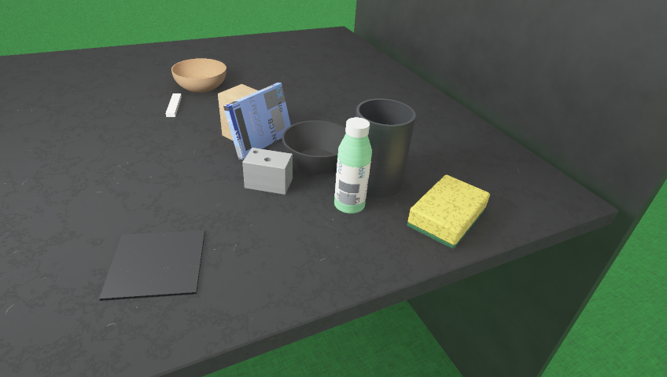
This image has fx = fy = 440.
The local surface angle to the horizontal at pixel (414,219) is 89 degrees.
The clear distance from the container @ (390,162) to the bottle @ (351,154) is 8 mm.
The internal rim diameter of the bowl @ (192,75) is 106 mm.
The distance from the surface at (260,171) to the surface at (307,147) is 136 mm.
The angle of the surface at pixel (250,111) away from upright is 16 degrees.
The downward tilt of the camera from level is 37 degrees.
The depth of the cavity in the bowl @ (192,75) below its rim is 34 mm.
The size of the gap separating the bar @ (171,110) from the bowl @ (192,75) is 16 mm.
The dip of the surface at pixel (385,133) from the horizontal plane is 90 degrees.
